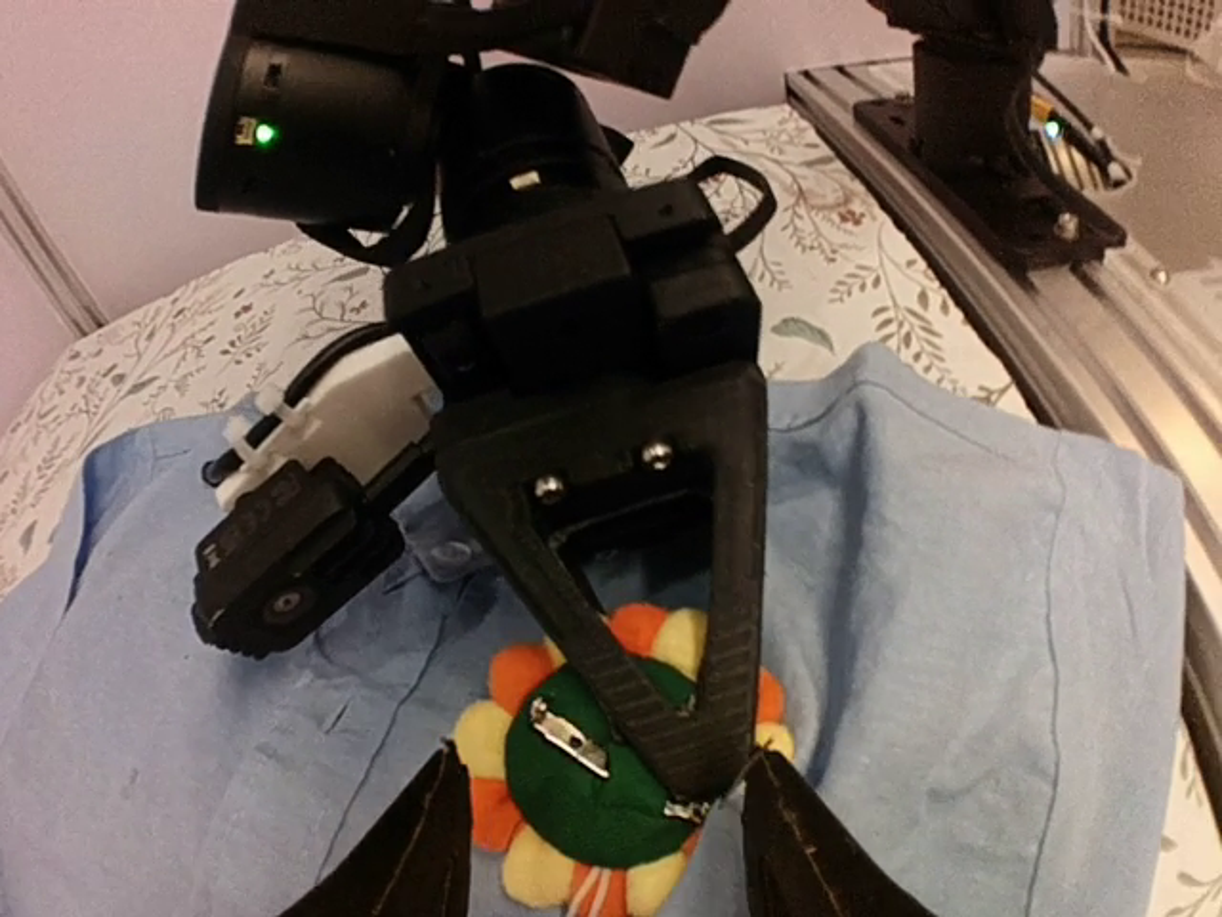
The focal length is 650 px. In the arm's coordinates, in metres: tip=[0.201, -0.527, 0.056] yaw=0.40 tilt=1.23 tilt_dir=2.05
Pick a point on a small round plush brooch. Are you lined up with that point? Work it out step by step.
Small round plush brooch: at (592, 835)
Spot straight below the gripper: (623, 797)
Error right in the image ≈ -0.007 m
Error up in the image ≈ -0.006 m
Image right, in the arm's axes = (cos(yaw), sin(yaw)) = (cos(0.40), sin(0.40)) = (0.921, 0.389)
Image up, in the arm's axes = (-sin(yaw), cos(yaw)) = (-0.389, 0.921)
Move = error right × image right + error up × image up = -0.007 × (0.921, 0.389) + (-0.006) × (-0.389, 0.921) = (-0.004, -0.008) m
Goal = tip + move = (0.201, -0.527) + (-0.004, -0.008) = (0.197, -0.535) m
Length of the move = √((-0.004)² + (-0.008)²) = 0.009 m
Lined up (within 0.02 m)? 0.009 < 0.02, so yes
